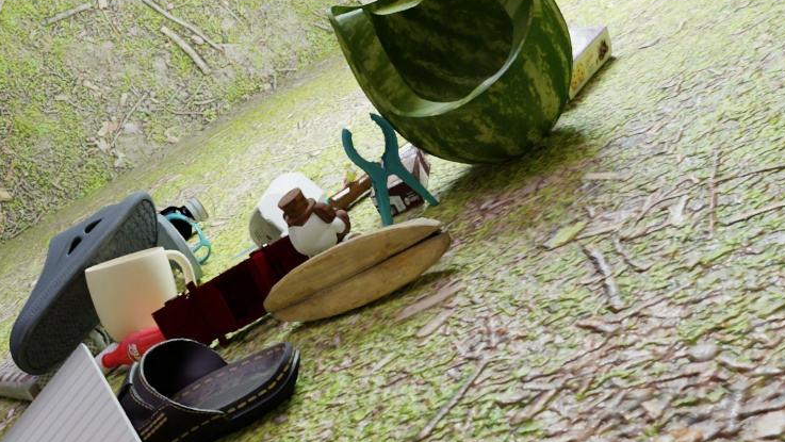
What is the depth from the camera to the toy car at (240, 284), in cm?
98.1
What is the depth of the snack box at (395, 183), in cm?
112.9
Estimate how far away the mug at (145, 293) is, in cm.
113.5
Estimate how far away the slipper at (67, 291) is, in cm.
119.8
